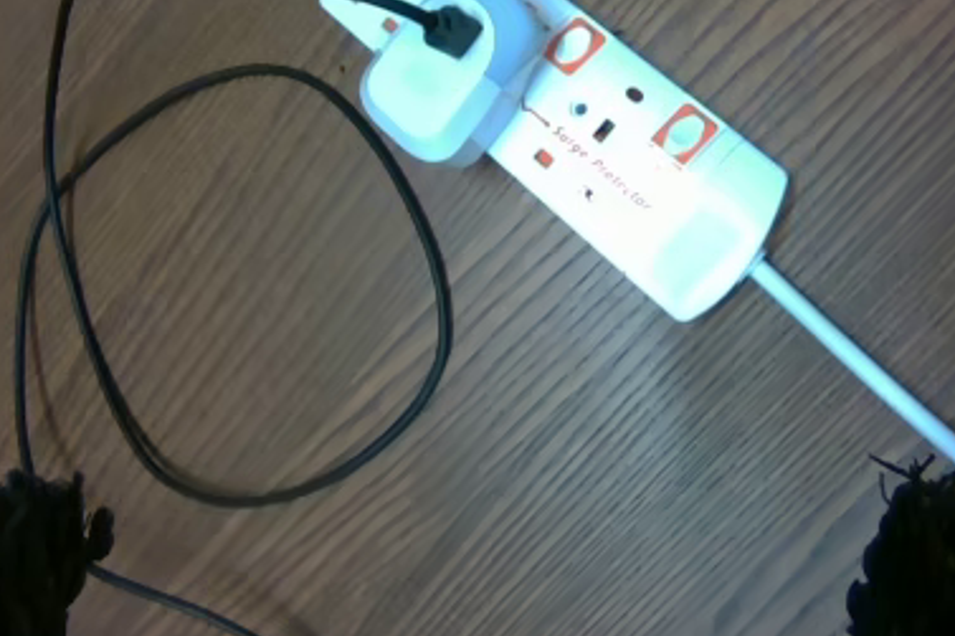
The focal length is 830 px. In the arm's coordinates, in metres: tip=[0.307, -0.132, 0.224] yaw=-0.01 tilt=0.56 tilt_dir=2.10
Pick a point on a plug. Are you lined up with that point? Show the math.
Plug: pixel (449, 72)
Spot straight below the gripper: (671, 339)
Gap right in the image ≈ -0.071 m
Gap up in the image ≈ 0.095 m
Image right, in the arm's axes = (cos(yaw), sin(yaw)) = (cos(-0.01), sin(-0.01)) = (1.000, -0.010)
Image up, in the arm's axes = (-sin(yaw), cos(yaw)) = (0.010, 1.000)
Move = gap right × image right + gap up × image up = -0.071 × (1.000, -0.010) + 0.095 × (0.010, 1.000) = (-0.070, 0.096) m
Target = tip + move = (0.307, -0.132) + (-0.070, 0.096) = (0.237, -0.036) m
Length of the move = √((-0.070)² + 0.096²) = 0.119 m
Lined up (within 0.02 m)? 0.119 ≥ 0.02, so no
